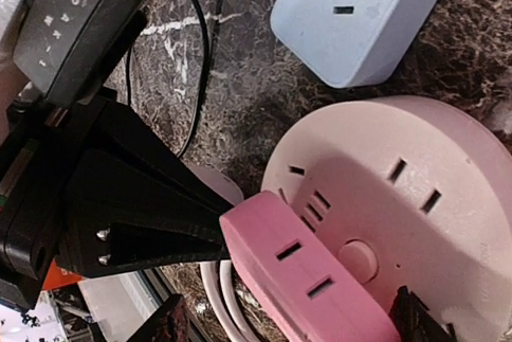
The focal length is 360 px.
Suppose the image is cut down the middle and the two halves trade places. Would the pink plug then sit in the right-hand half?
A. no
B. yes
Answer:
A
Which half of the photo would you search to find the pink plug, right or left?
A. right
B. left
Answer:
A
